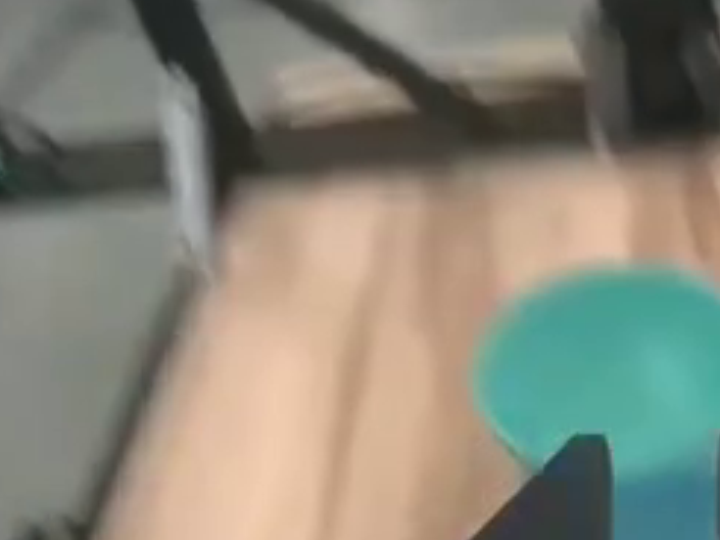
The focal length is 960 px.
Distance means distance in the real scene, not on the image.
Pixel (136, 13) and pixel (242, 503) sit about 38.6 cm from each other.
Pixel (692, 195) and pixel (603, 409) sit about 23.6 cm from each other.
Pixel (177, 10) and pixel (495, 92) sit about 26.1 cm from each other.
